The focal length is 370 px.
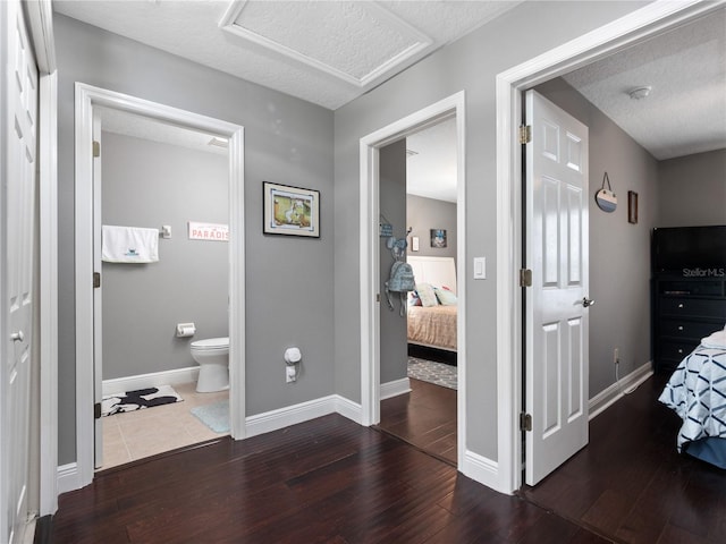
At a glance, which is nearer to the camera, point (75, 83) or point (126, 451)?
point (75, 83)

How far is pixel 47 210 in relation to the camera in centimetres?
179

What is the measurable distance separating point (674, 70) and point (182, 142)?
413 cm

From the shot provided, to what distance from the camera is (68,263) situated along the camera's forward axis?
1960 millimetres

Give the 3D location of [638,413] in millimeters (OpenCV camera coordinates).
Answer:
(2203, 1131, 3000)

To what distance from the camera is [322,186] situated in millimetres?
3014

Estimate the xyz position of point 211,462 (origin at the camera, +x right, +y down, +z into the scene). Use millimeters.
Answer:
(-902, 1139, 2232)

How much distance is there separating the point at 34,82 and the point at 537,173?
2.39 m

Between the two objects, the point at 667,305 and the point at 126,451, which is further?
the point at 667,305

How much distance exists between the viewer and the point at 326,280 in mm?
3049

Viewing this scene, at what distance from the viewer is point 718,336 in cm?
258

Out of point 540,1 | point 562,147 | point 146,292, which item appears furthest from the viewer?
point 146,292

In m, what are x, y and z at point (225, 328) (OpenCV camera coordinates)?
(-1.54, 0.63, 4.20)

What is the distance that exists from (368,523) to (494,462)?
731 millimetres

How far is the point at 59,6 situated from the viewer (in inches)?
74.0

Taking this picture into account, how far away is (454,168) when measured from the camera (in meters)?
4.93

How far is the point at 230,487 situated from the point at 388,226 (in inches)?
88.8

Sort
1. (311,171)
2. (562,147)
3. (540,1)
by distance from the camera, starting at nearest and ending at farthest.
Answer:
1. (540,1)
2. (562,147)
3. (311,171)

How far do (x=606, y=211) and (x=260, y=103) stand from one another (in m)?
2.89

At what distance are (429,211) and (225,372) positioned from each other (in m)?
4.44

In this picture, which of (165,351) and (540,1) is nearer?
(540,1)

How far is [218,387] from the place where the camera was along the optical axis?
362cm

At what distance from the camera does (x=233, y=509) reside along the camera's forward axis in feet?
5.89
